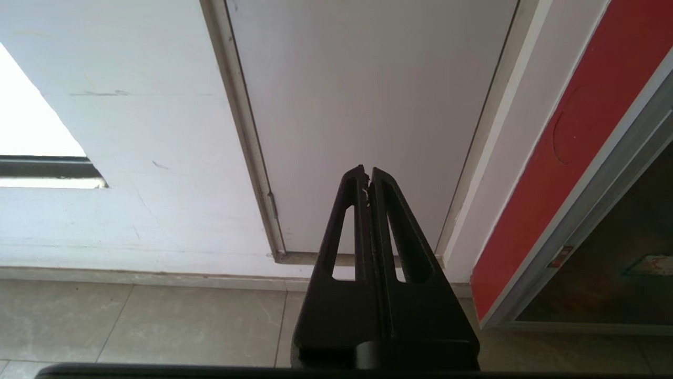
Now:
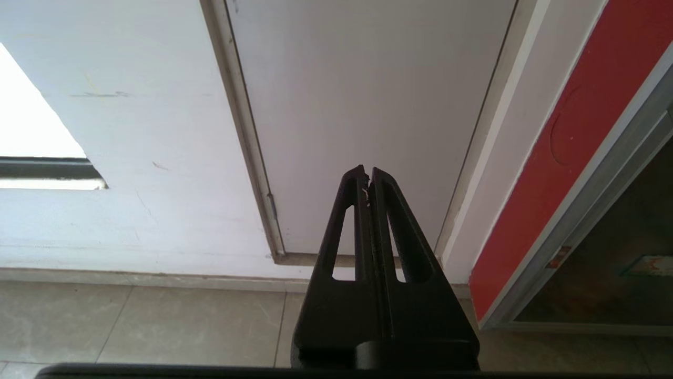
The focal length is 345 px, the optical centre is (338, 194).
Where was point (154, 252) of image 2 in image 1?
[155, 251]
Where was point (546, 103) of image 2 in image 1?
[548, 102]
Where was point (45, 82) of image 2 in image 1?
[44, 81]
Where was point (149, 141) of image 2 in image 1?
[148, 140]
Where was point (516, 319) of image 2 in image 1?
[518, 318]
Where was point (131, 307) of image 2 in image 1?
[131, 306]
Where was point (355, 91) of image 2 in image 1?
[355, 90]
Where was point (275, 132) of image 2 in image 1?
[275, 131]
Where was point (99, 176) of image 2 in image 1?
[99, 175]
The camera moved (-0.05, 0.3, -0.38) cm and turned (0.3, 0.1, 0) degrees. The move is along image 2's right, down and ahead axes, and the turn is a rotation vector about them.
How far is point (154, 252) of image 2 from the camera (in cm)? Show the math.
Match in image 1: (155, 251)
Lens distortion: small
With the camera's turn undone = (155, 251) rotated by (-0.3, -0.1, 0) degrees = (154, 253)
Shift in y = 253 - 252 = 1 px, too small to triangulate
Depth: about 117.6 cm
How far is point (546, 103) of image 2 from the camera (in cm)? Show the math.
Match in image 1: (548, 102)
Lens distortion: small
With the camera's turn undone = (548, 102) rotated by (-0.3, -0.1, 0) degrees = (547, 104)
Shift in x = 547 - 546 = 1 px, too small to triangulate
Depth: about 68.0 cm
